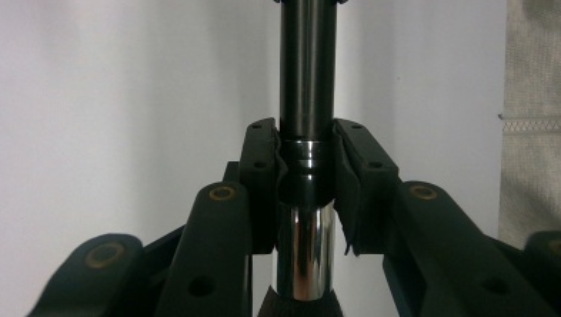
Operator: Say whether point (182, 114) sits closer to the lens than point (330, 127) does. Answer yes or no.
Robot: No
Operator: Say whether point (331, 129) sits closer to the lens than point (254, 89) does. Answer yes or no.
Robot: Yes
Operator: Say whether point (387, 233) sits closer to the lens than point (34, 244) does. Answer yes or no.
Robot: Yes
Operator: Depth of point (156, 4) from the viewer?
Robot: Point (156, 4) is at a depth of 17.7 centimetres.
Operator: Please give distance of point (156, 4) from point (254, 89).
Robot: The estimated distance from point (254, 89) to point (156, 4) is 7.5 centimetres.
Operator: What is the true 3D distance from point (330, 127) to point (182, 114)?
Robot: In the real scene, point (330, 127) and point (182, 114) are separated by 12.1 centimetres, point to point.
